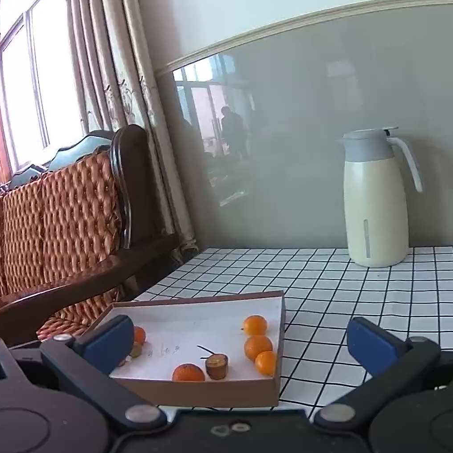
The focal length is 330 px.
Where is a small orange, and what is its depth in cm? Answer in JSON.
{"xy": [255, 345], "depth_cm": 43.7}
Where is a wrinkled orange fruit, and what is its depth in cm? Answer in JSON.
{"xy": [183, 373], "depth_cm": 40.0}
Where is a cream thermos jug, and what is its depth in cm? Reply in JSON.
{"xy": [373, 191], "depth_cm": 59.5}
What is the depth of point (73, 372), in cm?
6.7
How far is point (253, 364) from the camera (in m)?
0.443
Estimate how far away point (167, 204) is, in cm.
97.2
